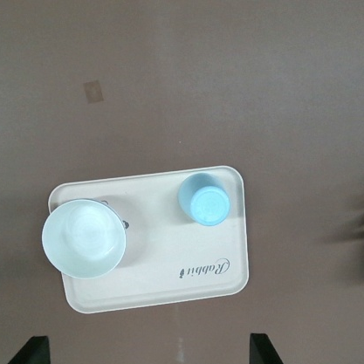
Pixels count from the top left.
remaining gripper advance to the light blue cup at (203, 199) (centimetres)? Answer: 30.2 centimeters
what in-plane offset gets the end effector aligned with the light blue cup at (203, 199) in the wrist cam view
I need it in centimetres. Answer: right: 5.2 centimeters; up: 5.5 centimeters
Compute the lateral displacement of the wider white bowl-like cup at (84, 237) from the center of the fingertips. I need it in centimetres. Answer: left: 12.7 centimeters
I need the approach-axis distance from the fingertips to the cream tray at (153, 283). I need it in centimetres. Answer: 39.7 centimeters
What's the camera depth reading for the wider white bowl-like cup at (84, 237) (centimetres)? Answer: 52.5 centimeters
